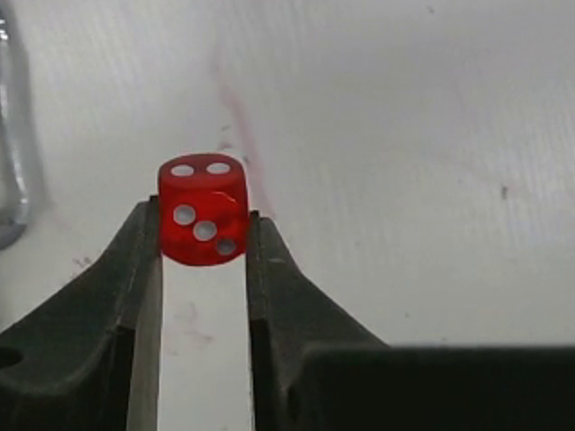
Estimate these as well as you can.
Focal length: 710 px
Input: Tell me how wide the red die at 199,187 is.
Output: Approximately 1.8 centimeters
Input: What's the depth to the red die at 199,187?
Output: Approximately 14.3 centimeters
